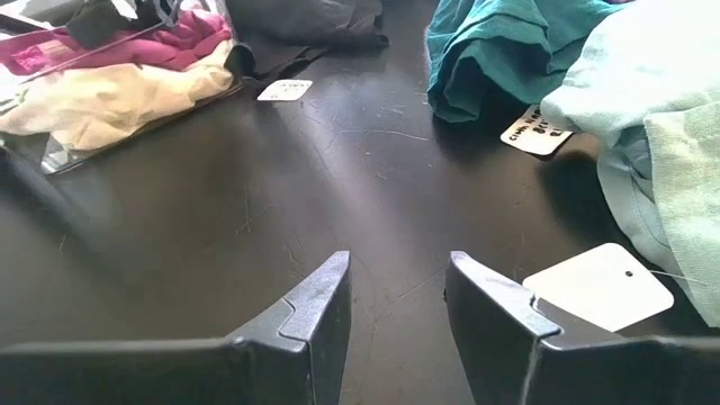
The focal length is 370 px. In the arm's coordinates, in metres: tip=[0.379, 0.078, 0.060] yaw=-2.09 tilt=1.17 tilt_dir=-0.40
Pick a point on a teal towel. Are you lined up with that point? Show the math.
Teal towel: at (503, 43)
Spot straight below the gripper: (431, 359)
Error right in the image ~ 0.074 m
Error up in the image ~ 0.177 m
Image right, in the arm's axes = (cos(yaw), sin(yaw)) = (cos(-2.09), sin(-2.09)) = (-0.496, -0.868)
Image up, in the arm's axes = (-sin(yaw), cos(yaw)) = (0.868, -0.496)
Move = error right * image right + error up * image up = 0.074 * (-0.496, -0.868) + 0.177 * (0.868, -0.496) = (0.117, -0.152) m
New position = tip + move = (0.379, 0.078) + (0.117, -0.152) = (0.496, -0.074) m
Distance to move = sqrt(0.117**2 + (-0.152)**2) = 0.192 m
Lined up (within 0.02 m)? 0.192 >= 0.02, so no
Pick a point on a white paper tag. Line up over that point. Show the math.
White paper tag: at (531, 135)
Spot straight below the gripper: (431, 359)
Error right in the image ~ 0.081 m
Error up in the image ~ 0.136 m
Image right, in the arm's axes = (cos(yaw), sin(yaw)) = (cos(-2.09), sin(-2.09)) = (-0.496, -0.868)
Image up, in the arm's axes = (-sin(yaw), cos(yaw)) = (0.868, -0.496)
Move = error right * image right + error up * image up = 0.081 * (-0.496, -0.868) + 0.136 * (0.868, -0.496) = (0.078, -0.138) m
New position = tip + move = (0.379, 0.078) + (0.078, -0.138) = (0.457, -0.060) m
Distance to move = sqrt(0.078**2 + (-0.138)**2) = 0.159 m
Lined up already (within 0.02 m)? 0.159 >= 0.02, so no
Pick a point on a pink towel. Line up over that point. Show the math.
Pink towel: at (36, 51)
Spot straight below the gripper: (431, 359)
Error right in the image ~ -0.306 m
Error up in the image ~ 0.258 m
Image right, in the arm's axes = (cos(yaw), sin(yaw)) = (cos(-2.09), sin(-2.09)) = (-0.496, -0.868)
Image up, in the arm's axes = (-sin(yaw), cos(yaw)) = (0.868, -0.496)
Move = error right * image right + error up * image up = -0.306 * (-0.496, -0.868) + 0.258 * (0.868, -0.496) = (0.376, 0.138) m
New position = tip + move = (0.379, 0.078) + (0.376, 0.138) = (0.755, 0.216) m
Distance to move = sqrt(0.376**2 + 0.138**2) = 0.401 m
Lined up already (within 0.02 m)? 0.401 >= 0.02, so no
